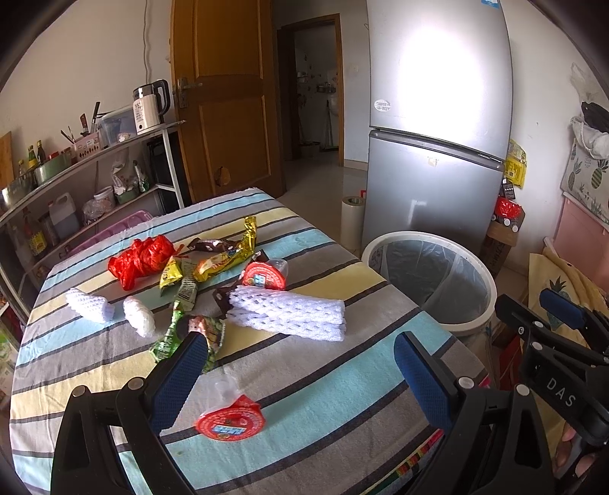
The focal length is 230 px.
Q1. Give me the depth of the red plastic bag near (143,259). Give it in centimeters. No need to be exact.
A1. 26 cm.

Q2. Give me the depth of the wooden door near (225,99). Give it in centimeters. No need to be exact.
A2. 107 cm.

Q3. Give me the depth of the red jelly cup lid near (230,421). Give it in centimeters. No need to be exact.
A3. 12 cm.

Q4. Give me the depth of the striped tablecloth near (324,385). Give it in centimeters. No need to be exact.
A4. 17 cm.

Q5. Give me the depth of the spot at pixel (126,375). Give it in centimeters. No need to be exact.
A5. 17 cm.

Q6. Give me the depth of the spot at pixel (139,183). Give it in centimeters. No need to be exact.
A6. 103 cm.

